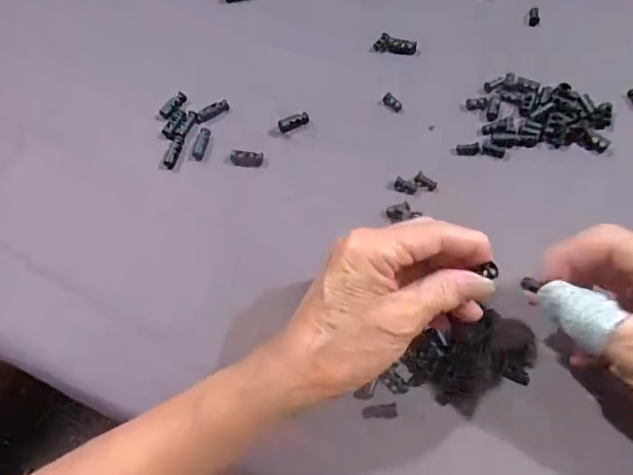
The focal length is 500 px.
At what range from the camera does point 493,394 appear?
0.30 metres

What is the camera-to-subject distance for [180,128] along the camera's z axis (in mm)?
394

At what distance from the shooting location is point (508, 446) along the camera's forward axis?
11.33 inches

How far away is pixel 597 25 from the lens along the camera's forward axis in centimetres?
49.9

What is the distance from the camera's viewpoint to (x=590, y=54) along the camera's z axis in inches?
19.84

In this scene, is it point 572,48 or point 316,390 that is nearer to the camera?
point 316,390

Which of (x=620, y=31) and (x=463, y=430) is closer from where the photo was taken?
(x=463, y=430)

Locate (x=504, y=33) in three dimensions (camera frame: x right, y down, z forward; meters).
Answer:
(0.197, -0.213, 0.522)

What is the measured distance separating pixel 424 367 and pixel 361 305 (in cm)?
8.8

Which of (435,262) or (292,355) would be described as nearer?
(292,355)

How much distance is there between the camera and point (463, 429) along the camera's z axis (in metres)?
0.29

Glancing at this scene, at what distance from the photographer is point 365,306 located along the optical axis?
0.24m

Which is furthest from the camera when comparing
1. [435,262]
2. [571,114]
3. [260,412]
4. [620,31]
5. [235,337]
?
[620,31]

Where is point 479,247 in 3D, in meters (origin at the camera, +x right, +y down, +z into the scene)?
(0.085, 0.005, 0.259)

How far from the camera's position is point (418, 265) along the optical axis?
287 millimetres

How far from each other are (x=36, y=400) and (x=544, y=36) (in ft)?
3.00

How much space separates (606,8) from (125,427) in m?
0.56

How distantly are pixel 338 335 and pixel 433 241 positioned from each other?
69 mm

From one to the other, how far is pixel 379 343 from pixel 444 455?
9.4 centimetres

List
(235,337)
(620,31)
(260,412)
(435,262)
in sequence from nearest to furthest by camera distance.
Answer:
(260,412), (435,262), (235,337), (620,31)

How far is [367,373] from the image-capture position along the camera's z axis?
24.2cm

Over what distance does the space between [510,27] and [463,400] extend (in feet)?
1.33

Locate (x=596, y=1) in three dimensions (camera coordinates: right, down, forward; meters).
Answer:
(0.279, -0.236, 0.498)
